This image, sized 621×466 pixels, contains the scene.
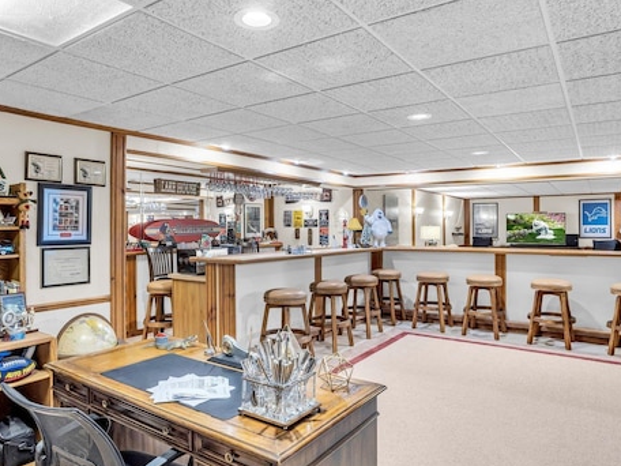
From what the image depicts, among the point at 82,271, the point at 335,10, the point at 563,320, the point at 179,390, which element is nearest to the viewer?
the point at 179,390

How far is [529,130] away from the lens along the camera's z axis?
4483 millimetres

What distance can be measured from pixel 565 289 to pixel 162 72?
4561 mm

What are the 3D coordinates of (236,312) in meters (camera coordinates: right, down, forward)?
(-0.75, 0.80, 4.36)

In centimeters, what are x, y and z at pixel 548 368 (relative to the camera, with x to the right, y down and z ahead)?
(227, 130, 423)

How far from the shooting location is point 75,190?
13.0ft

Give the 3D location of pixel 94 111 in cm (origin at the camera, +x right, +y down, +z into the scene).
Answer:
(-182, -103, 366)

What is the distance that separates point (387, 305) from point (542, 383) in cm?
289

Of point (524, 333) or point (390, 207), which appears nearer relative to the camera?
point (524, 333)

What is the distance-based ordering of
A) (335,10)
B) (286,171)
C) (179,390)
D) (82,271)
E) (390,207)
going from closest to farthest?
(179,390) < (335,10) < (82,271) < (286,171) < (390,207)

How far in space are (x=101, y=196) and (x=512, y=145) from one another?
4578 mm

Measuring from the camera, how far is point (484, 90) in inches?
128

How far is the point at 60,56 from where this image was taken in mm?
2528

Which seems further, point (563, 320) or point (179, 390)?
point (563, 320)

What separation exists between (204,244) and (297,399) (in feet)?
13.5

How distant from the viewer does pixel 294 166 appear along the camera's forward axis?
270 inches

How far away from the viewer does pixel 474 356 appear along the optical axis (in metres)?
4.62

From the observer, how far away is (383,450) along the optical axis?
104 inches

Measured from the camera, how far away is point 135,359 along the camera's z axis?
2041 millimetres

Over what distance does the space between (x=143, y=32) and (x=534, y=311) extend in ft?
16.1

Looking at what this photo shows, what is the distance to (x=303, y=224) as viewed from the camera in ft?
30.9

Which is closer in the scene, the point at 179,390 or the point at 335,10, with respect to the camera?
the point at 179,390

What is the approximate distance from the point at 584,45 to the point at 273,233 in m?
7.68
